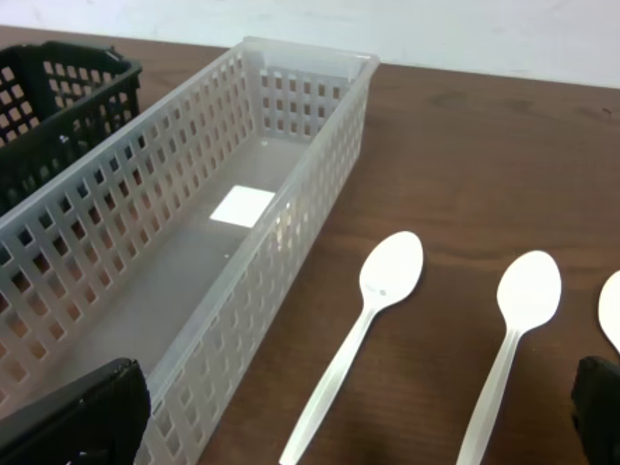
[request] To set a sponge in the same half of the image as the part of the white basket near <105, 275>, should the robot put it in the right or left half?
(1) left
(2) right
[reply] 1
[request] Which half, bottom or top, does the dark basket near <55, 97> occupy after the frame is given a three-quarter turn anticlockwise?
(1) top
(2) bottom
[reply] 1
